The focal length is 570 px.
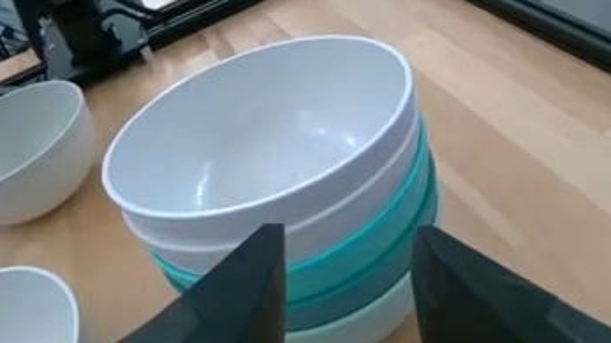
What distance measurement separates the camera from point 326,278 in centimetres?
23.5

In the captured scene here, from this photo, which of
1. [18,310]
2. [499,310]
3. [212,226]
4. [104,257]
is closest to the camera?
[499,310]

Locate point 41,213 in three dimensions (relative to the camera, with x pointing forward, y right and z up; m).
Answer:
(0.496, -0.232, -0.037)

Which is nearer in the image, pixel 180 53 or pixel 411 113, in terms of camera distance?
pixel 411 113

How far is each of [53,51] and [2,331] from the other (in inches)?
17.54

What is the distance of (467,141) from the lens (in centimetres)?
42.4

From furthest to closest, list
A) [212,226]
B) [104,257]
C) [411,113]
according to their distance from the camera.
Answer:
[104,257] → [411,113] → [212,226]

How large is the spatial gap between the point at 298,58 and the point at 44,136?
32.8 cm

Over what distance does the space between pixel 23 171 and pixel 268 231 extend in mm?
402

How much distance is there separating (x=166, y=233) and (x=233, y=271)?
15.8cm

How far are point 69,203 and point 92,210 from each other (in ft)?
0.107

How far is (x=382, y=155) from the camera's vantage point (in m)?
0.227

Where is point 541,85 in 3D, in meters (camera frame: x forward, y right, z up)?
(0.447, 0.187, 0.069)

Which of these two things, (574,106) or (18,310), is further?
(574,106)

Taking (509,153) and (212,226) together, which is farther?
(509,153)

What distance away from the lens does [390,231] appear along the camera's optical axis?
0.240m

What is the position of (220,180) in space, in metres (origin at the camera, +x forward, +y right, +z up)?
(0.330, -0.049, -0.005)

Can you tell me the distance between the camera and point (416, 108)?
9.75 inches

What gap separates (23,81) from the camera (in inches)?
28.10

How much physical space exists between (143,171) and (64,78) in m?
0.422

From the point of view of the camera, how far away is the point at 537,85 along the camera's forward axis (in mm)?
448

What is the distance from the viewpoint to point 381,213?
23.3 centimetres

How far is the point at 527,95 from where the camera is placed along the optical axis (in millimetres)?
443
